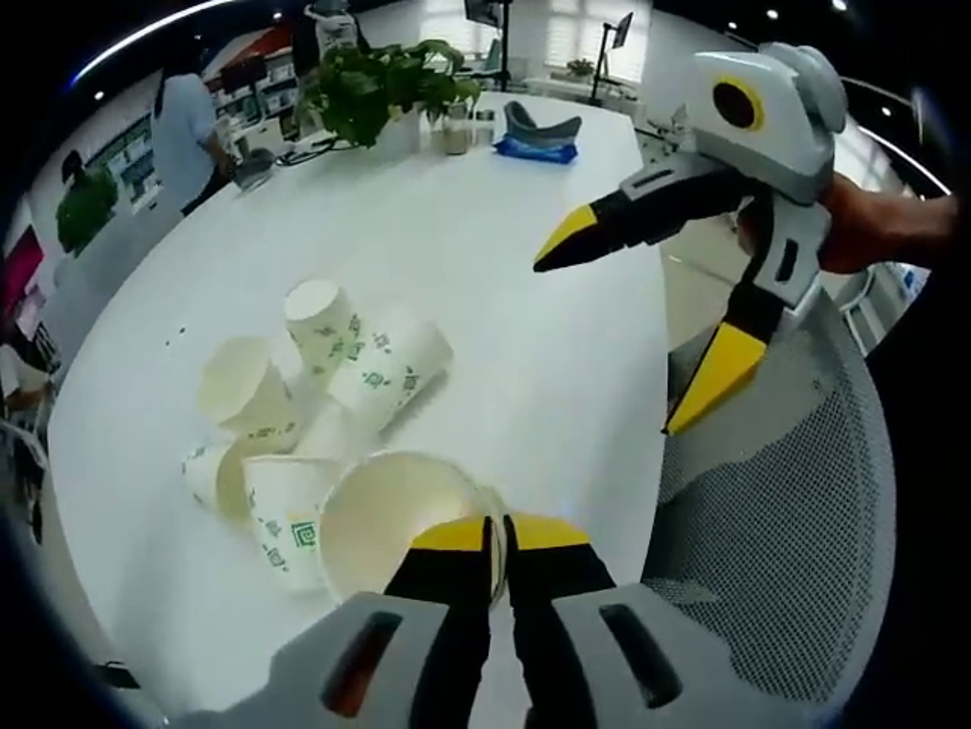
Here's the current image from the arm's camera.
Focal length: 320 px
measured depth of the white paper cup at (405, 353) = 23cm
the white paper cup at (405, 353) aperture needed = 6cm
